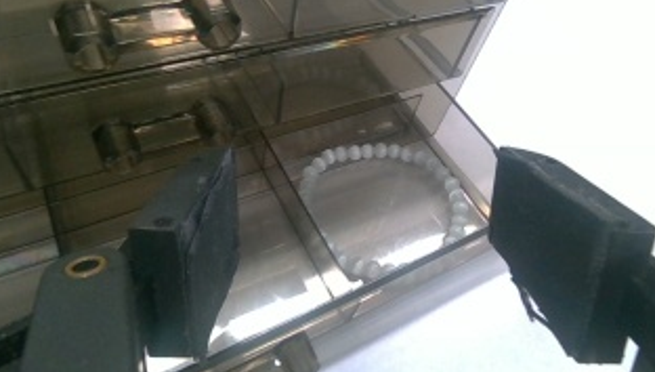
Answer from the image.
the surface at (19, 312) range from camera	134 millimetres
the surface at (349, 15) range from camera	123 millimetres
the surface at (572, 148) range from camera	219 millimetres
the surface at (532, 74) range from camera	249 millimetres
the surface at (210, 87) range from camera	118 millimetres
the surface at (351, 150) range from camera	186 millimetres
